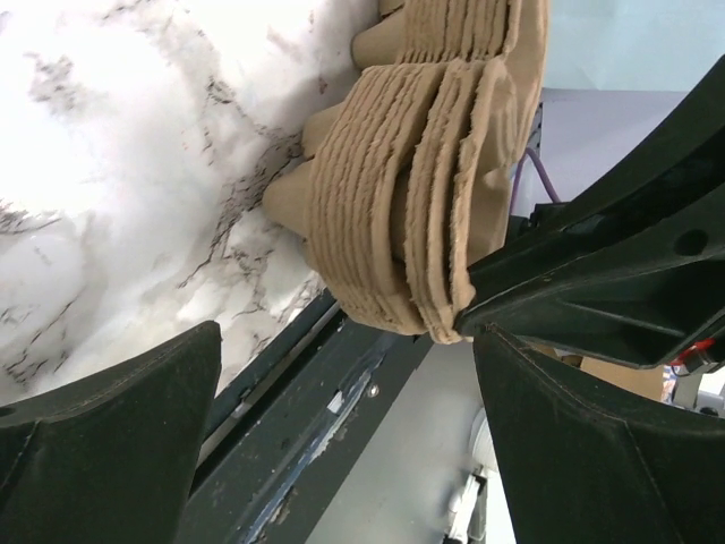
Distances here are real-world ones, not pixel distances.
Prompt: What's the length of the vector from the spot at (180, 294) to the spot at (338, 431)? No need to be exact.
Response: 175 mm.

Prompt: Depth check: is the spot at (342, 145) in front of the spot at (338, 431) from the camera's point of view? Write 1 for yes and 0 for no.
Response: 1

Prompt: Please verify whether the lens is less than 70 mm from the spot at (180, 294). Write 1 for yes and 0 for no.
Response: 0

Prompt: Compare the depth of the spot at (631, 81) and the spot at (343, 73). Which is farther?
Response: The spot at (631, 81).

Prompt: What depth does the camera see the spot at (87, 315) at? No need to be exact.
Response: 151 mm.

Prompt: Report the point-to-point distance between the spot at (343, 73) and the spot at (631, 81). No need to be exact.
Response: 260 mm.

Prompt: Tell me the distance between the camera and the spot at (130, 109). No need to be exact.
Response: 150 mm.

